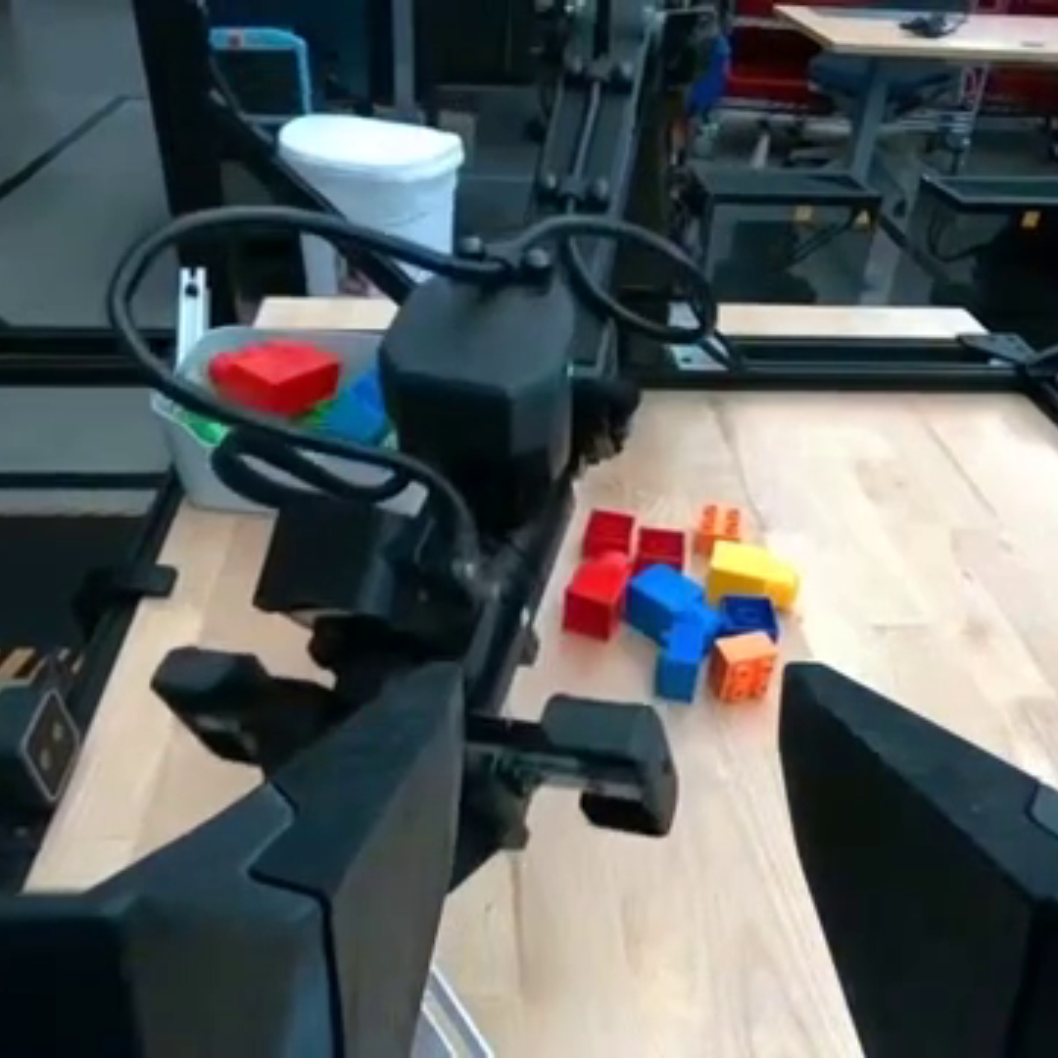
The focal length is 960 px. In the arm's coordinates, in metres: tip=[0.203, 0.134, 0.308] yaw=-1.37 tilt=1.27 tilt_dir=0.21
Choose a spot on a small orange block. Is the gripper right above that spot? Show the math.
Small orange block: at (745, 656)
Spot straight below the gripper: below the picture
Gap right in the picture ≈ 0.099 m
Gap up in the picture ≈ 0.308 m
Picture right, in the arm's axes = (cos(yaw), sin(yaw)) = (cos(-1.37), sin(-1.37)) = (0.199, -0.980)
Picture up, in the arm's axes = (-sin(yaw), cos(yaw)) = (0.980, 0.199)
Move = gap right × picture right + gap up × picture up = 0.099 × (0.199, -0.980) + 0.308 × (0.980, 0.199) = (0.322, -0.036) m
Goal = tip + move = (0.203, 0.134) + (0.322, -0.036) = (0.525, 0.098) m
Distance to move = √(0.322² + (-0.036)²) = 0.324 m
Lined up (within 0.02 m)? 0.324 ≥ 0.02, so no
